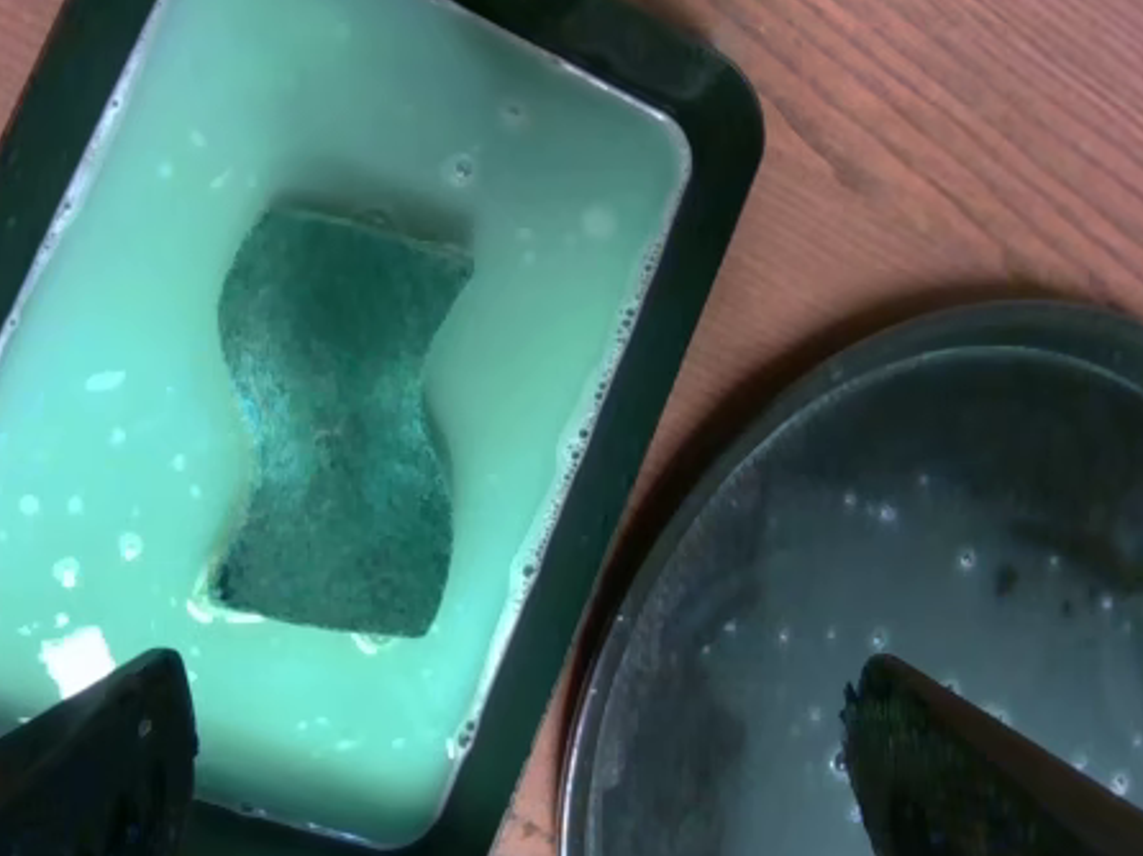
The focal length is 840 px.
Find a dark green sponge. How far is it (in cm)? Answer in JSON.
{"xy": [342, 288], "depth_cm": 22.9}
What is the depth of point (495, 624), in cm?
27.0
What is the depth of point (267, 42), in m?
0.248
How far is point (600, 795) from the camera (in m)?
0.280
